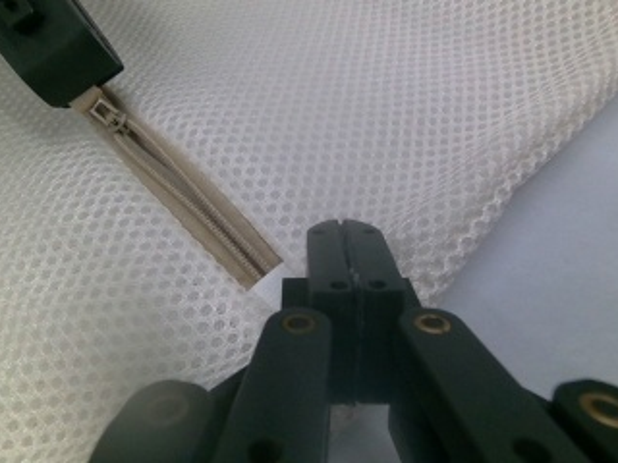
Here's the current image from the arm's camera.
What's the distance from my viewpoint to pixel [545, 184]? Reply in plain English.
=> Around 13.5 centimeters.
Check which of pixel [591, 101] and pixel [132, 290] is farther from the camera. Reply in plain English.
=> That's pixel [591, 101].
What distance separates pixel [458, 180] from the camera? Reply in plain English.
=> The depth is 10.4 centimeters.
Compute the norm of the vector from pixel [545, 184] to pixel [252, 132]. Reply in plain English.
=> They're about 9.4 centimeters apart.
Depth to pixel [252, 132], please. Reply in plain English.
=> Roughly 12.1 centimeters from the viewpoint.
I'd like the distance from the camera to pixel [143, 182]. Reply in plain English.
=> About 12.2 centimeters from the camera.
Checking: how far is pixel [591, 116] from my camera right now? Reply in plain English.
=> Close to 13.7 centimeters.
